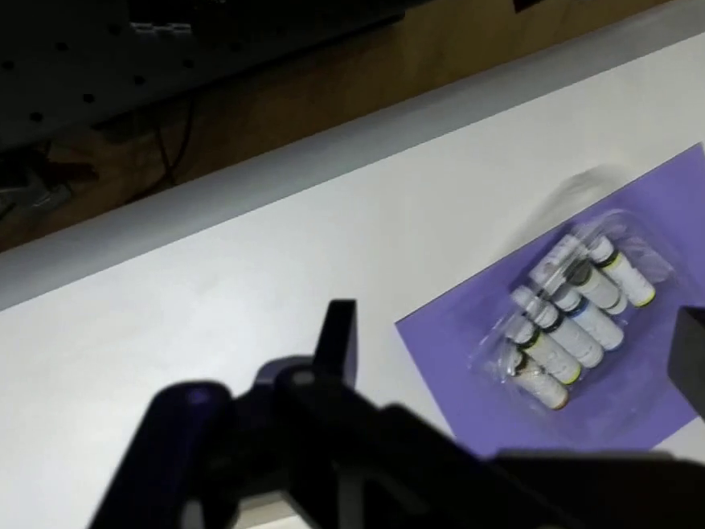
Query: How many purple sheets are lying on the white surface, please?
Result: There is one purple sheet on the white surface.
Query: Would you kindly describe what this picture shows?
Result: A black gripper is above a white table, where a clear plastic package of small white-labelled bottles rests on a purple sheet.
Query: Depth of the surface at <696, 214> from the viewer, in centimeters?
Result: 53.0 cm.
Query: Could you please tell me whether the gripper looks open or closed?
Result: It looks open.
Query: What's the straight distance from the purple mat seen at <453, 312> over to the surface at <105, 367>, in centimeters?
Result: 27.2 cm.
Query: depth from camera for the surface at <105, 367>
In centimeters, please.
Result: 45.1 cm.
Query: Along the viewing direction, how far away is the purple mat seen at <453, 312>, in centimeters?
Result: 49.8 cm.
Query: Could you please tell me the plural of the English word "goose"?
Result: Geese.
